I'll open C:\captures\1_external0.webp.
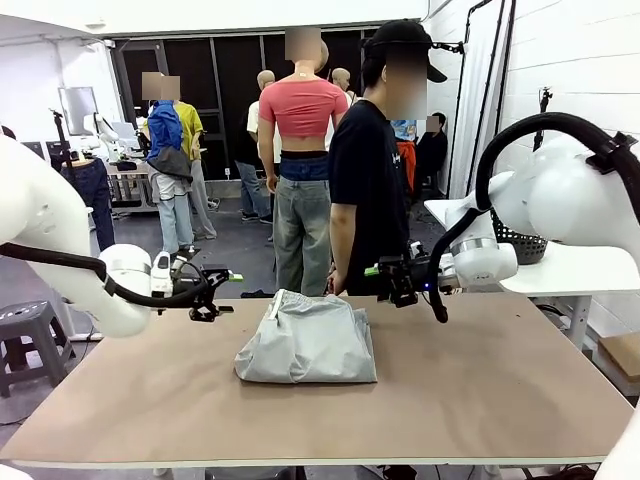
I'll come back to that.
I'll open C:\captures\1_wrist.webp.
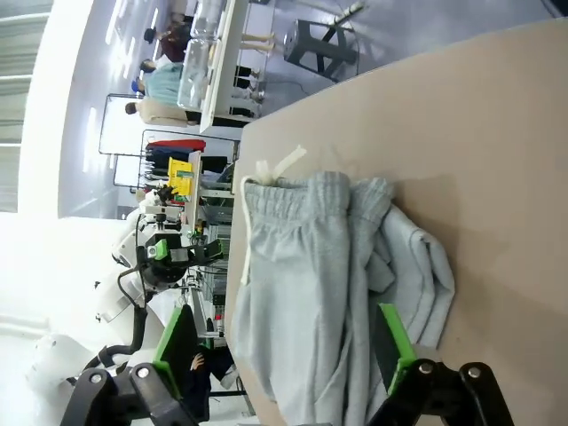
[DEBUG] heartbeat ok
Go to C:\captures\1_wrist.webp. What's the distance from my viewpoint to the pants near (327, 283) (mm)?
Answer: 218
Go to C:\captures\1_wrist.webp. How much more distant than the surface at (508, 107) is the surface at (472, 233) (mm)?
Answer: 28
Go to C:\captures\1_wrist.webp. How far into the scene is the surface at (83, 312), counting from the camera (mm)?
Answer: 3622
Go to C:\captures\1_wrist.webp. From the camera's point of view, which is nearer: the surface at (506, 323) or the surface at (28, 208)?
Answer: surface at (506, 323)
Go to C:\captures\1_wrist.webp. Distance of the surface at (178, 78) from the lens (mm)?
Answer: 3378
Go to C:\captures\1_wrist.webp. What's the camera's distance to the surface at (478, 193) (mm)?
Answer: 170
